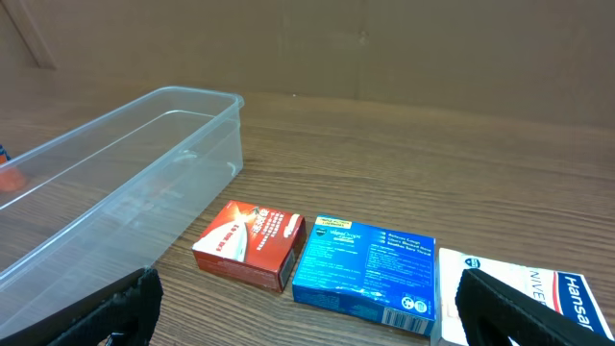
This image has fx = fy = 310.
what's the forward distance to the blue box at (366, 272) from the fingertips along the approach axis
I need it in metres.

0.13

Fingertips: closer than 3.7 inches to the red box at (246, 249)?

No.

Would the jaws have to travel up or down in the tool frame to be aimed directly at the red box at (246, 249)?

down

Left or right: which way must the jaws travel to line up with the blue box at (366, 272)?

right

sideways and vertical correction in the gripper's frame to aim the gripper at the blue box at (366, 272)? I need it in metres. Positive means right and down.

0.05, 0.11

